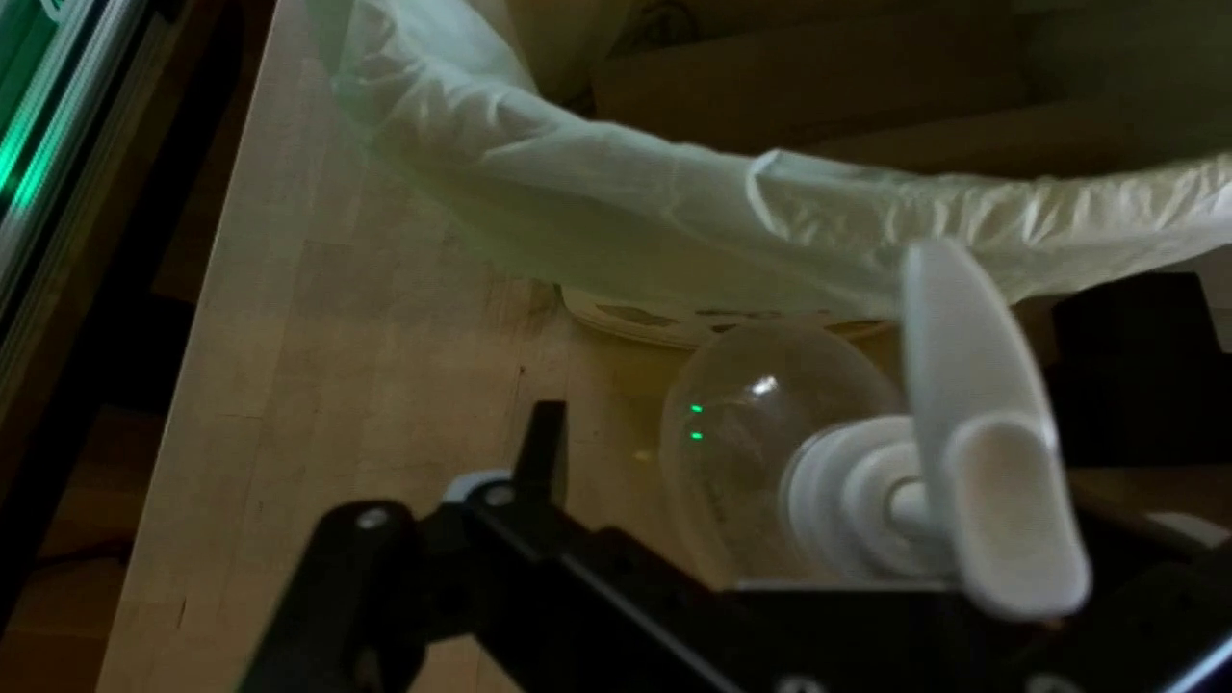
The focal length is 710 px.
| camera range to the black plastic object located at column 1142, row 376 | 320 mm. |
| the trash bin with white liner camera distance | 147 mm. |
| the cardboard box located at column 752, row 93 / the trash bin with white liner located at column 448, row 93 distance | 166 mm. |
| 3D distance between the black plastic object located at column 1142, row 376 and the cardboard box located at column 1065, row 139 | 160 mm. |
